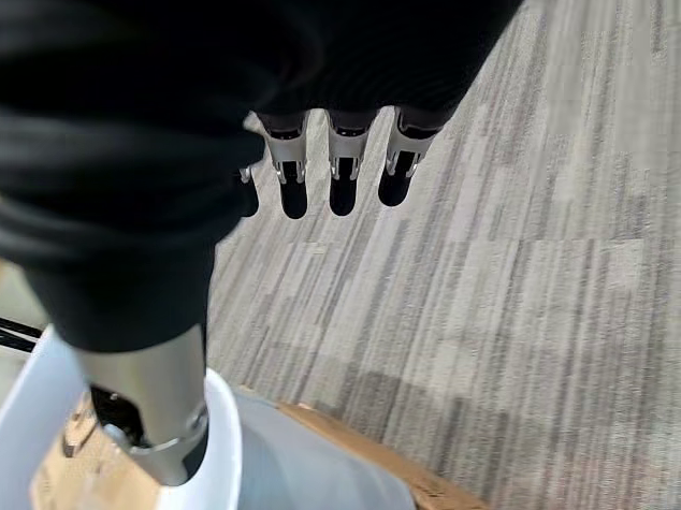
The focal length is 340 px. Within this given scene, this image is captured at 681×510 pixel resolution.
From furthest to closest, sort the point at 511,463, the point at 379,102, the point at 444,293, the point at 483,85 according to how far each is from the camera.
the point at 483,85 > the point at 444,293 > the point at 511,463 > the point at 379,102

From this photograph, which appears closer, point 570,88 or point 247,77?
point 247,77

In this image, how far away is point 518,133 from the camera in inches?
28.86

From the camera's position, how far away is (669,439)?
41.6cm

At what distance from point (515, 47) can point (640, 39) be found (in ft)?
0.79

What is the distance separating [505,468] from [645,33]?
81.8 cm

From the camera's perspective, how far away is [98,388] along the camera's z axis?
0.209 ft

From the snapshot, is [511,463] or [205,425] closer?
[205,425]

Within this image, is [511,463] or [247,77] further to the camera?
[511,463]

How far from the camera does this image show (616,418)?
1.482ft

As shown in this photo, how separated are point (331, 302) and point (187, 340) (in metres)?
0.77

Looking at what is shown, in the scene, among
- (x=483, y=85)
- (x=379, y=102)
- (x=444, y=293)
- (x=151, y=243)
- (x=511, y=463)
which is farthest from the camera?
(x=483, y=85)

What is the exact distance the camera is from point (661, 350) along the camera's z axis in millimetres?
459

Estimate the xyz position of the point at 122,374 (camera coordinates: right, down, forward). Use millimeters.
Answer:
(-41, 23, 62)

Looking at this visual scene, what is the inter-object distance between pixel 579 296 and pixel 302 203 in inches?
20.76

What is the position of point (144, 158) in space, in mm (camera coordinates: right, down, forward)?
(-28, -14, 47)

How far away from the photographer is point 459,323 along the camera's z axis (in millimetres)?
619

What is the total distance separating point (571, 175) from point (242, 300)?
881 millimetres

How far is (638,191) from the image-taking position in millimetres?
560

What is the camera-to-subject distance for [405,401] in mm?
610

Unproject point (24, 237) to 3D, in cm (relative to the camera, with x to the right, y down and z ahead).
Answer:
(-4.6, -0.3, 4.7)

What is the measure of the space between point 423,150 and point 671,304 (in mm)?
543

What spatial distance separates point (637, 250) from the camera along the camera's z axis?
1.722ft
